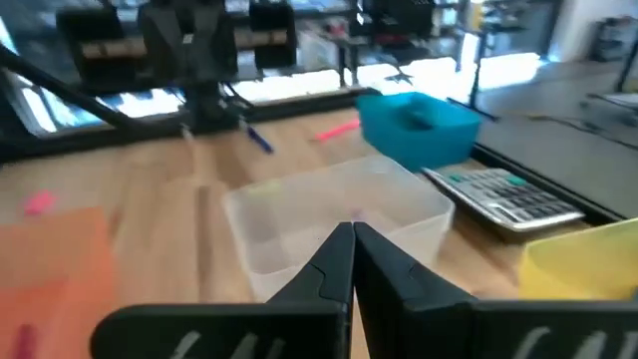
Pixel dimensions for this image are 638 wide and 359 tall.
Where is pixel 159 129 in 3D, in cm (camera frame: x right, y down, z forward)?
(-31.6, -9.6, 61.3)

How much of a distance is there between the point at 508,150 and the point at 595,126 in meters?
0.973

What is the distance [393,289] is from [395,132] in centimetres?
42.3

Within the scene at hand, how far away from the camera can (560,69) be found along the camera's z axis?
13.431ft

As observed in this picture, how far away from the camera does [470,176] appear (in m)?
0.409

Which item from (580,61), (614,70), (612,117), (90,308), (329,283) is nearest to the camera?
(329,283)

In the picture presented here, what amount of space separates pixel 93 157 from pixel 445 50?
3.572m

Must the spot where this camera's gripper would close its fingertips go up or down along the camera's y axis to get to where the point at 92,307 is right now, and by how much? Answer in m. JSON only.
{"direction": "down", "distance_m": 0.078}

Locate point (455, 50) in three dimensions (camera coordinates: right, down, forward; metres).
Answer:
(1.384, -1.381, 3.434)

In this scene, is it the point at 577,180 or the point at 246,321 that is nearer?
the point at 246,321

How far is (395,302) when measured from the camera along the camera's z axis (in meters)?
0.062

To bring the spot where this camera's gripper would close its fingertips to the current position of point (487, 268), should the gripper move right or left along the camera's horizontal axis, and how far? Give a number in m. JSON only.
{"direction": "right", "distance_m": 0.144}

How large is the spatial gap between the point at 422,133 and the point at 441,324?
0.414 meters

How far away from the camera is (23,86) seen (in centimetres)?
60.1

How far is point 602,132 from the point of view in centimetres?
254.7

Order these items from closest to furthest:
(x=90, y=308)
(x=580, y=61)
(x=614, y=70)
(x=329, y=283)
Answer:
(x=329, y=283)
(x=90, y=308)
(x=614, y=70)
(x=580, y=61)

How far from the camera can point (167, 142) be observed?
60.0 centimetres

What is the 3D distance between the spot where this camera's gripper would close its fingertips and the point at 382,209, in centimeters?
28.1

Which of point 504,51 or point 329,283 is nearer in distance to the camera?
point 329,283

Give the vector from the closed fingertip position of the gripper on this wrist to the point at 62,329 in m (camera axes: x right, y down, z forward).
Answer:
(-0.169, 0.072, 0.083)

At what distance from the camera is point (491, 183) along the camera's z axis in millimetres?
392

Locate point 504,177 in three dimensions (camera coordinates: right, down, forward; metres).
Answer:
(0.229, -0.003, 0.410)

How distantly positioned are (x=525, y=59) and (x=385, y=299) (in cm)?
521.5

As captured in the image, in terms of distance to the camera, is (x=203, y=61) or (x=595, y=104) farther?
(x=595, y=104)

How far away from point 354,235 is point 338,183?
10.66 inches

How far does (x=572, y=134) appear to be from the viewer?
2.529m

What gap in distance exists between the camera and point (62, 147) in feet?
1.873
